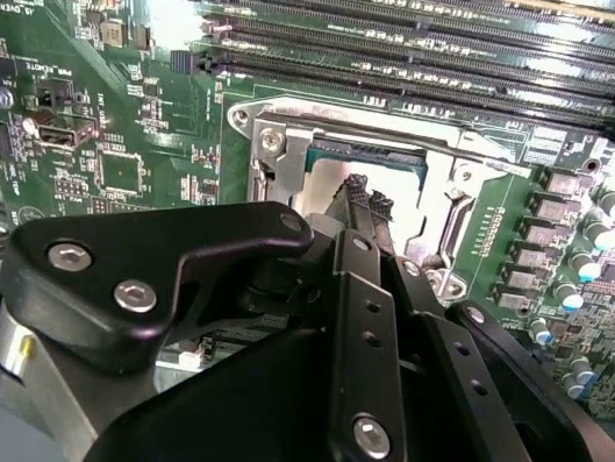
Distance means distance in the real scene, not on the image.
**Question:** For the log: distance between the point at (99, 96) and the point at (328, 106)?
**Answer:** 82 mm.

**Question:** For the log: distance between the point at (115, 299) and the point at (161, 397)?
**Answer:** 16 mm.

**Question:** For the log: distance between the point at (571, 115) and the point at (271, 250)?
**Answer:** 114 mm.

